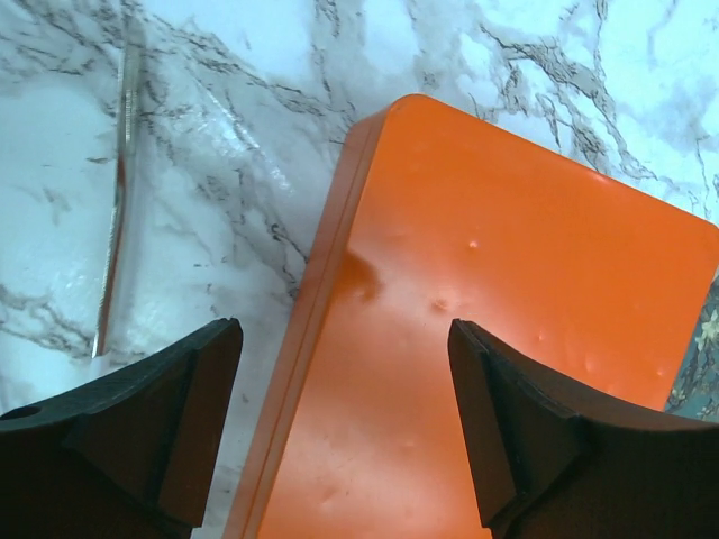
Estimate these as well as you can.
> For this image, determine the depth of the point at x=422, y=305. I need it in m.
Roughly 0.190 m.
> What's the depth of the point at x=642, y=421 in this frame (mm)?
Approximately 64 mm.
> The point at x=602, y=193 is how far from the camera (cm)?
20.0 cm from the camera.
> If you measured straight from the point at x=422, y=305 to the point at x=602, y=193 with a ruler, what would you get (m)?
Somewhere around 0.099 m.
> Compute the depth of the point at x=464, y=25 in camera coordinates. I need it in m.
0.237 m.
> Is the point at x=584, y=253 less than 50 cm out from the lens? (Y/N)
Y
